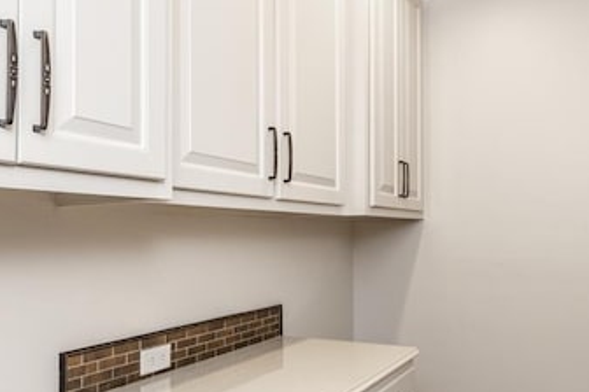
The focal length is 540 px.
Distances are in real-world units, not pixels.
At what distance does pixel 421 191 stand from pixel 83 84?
1.86 m

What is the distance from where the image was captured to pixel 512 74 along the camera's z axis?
7.95ft

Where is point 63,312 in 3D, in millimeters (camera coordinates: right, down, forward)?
(-557, 286, 1341)

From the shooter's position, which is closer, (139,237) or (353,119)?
(139,237)

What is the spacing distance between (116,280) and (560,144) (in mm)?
1901

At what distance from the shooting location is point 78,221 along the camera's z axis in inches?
54.9

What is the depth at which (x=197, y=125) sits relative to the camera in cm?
128

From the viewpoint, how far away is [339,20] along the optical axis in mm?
1914

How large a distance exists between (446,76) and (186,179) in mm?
1760

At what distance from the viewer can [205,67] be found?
131 centimetres

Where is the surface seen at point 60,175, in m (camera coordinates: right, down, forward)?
(-0.39, -0.03, 0.94)

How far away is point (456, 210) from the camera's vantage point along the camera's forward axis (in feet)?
8.30

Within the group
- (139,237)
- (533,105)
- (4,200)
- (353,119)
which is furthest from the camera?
(533,105)

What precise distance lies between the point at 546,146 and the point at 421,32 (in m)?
0.82

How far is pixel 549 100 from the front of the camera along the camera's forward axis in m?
2.33

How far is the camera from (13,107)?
2.80 feet

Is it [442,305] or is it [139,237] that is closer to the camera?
[139,237]

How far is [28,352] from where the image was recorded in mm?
1250

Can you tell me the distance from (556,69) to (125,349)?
6.81 ft

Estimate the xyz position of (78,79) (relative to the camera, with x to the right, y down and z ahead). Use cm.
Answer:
(-37, -20, 96)

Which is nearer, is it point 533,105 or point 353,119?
point 353,119

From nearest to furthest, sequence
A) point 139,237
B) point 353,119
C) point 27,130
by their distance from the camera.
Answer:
point 27,130
point 139,237
point 353,119

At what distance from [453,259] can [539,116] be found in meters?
0.77
